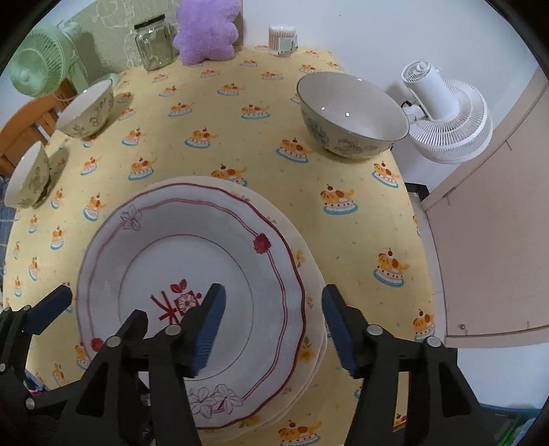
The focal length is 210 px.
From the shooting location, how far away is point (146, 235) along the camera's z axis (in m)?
0.149

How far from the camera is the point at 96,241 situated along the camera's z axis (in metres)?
0.128

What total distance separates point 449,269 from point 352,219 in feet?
3.711

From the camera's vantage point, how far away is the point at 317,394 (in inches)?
5.54

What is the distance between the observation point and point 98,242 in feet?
0.423

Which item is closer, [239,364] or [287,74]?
[239,364]

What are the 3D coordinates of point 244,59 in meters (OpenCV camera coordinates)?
(-0.059, -0.363, 0.321)

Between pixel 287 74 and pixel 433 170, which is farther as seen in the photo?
pixel 433 170

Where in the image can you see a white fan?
(446,117)

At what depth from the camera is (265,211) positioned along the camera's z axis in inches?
5.93

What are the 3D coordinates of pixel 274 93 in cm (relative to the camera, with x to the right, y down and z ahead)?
(0.2, -21.6, 27.1)

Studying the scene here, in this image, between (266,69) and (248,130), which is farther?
(266,69)

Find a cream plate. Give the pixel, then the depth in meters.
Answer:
(311, 309), 0.130 meters

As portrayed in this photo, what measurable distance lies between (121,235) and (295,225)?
6.06 inches

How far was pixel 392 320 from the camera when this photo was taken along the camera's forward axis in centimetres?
16.7

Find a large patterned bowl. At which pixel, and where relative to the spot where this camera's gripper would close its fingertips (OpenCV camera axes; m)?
(350, 117), offset (0.095, -0.183, 0.091)

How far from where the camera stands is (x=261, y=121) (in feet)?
0.804

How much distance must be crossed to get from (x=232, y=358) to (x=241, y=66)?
0.447 metres

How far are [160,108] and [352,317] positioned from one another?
36.3cm

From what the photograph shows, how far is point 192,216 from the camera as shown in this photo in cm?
14.9
